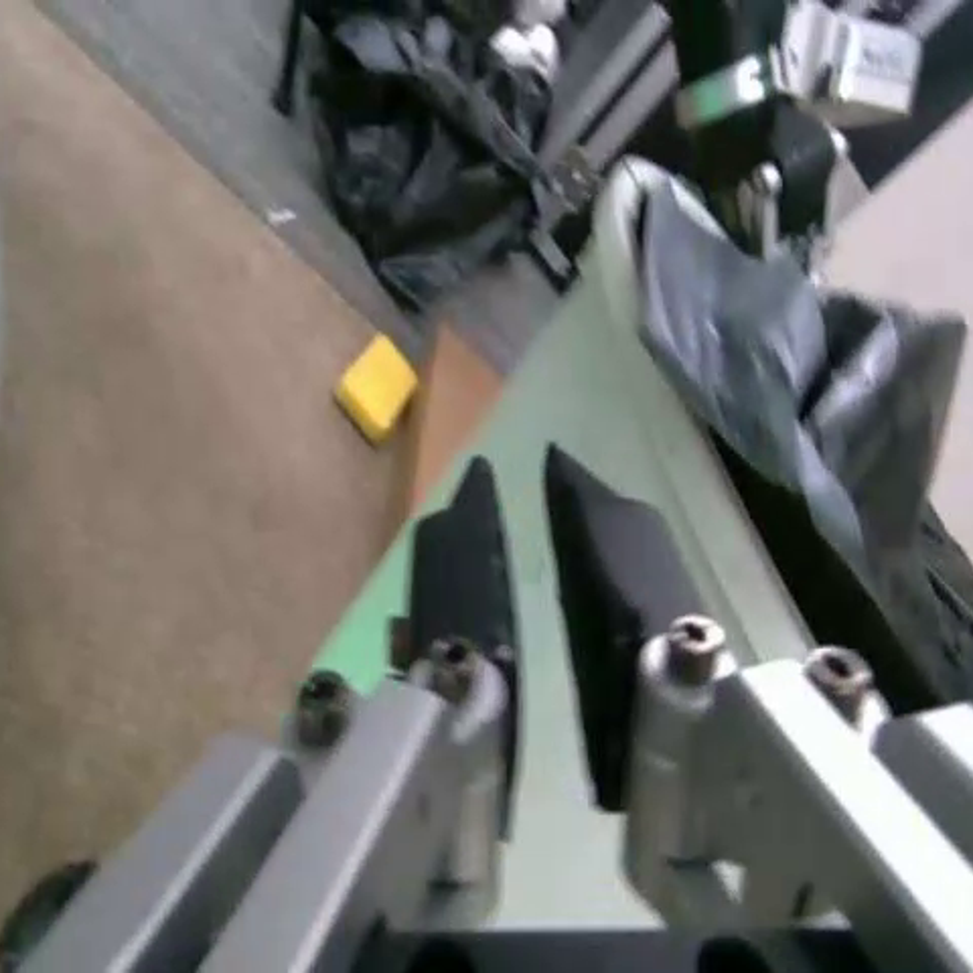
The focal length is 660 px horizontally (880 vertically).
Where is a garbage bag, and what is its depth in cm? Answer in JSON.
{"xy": [428, 126], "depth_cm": 90.9}
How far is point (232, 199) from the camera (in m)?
0.759
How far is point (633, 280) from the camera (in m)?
0.203
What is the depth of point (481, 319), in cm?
108.6
